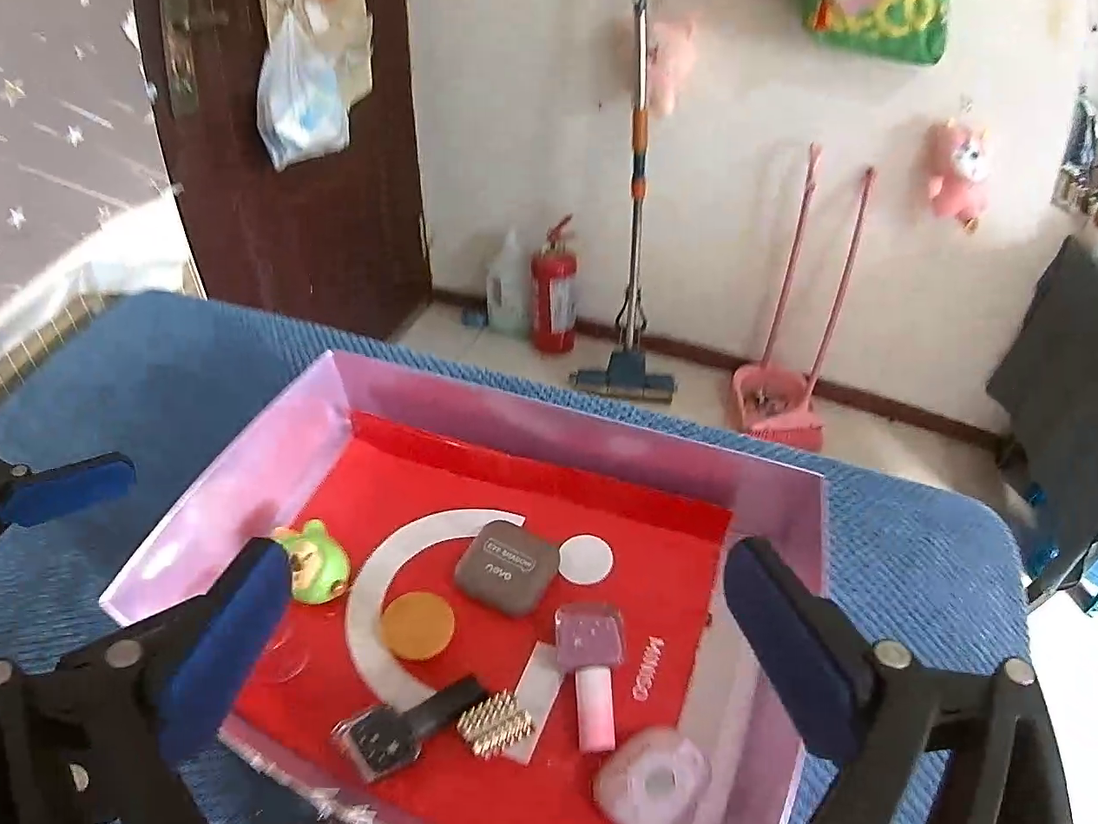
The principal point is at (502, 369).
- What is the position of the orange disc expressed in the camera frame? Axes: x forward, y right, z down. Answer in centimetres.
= (24.8, -4.4, 11.9)
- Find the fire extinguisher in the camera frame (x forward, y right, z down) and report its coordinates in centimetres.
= (141.6, 13.2, -23.9)
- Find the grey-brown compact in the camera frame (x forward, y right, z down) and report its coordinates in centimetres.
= (27.1, 0.1, 9.4)
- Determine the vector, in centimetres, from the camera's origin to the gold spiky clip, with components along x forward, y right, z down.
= (20.4, -0.4, 15.0)
